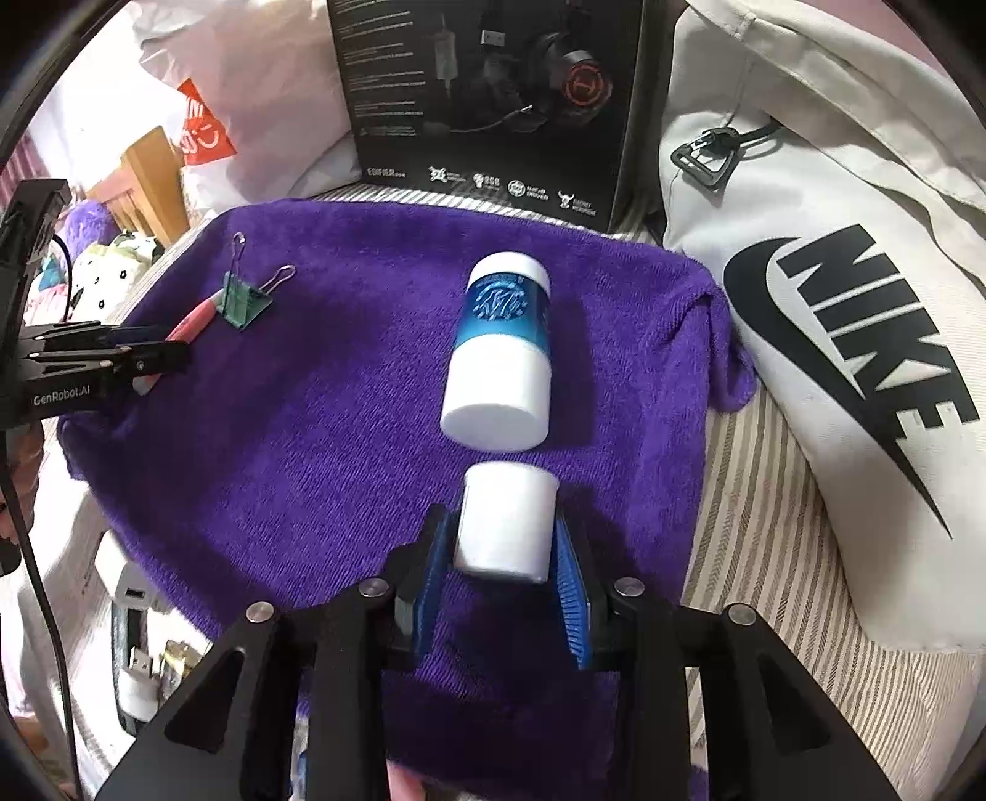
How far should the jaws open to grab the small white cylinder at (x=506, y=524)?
0.028 meters

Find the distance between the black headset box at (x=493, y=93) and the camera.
0.163 meters

